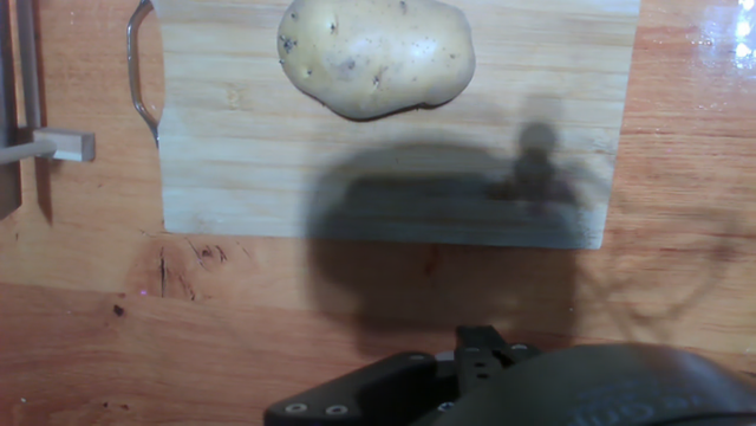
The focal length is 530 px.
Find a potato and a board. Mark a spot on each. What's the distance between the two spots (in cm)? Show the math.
Potato: at (376, 55), depth ≈ 31.3 cm
Board: at (481, 170), depth ≈ 39.4 cm
Offset across the image ≈ 9.8 cm
Depth offset = 39.4 − 31.3 = 8.1 cm
Straight-line distance = √(offset across the image² + depth offset²) = √(9.8² + 8.1²) = 12.7 cm
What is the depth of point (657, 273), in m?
0.424
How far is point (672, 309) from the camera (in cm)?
43.3
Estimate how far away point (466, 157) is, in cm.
39.2
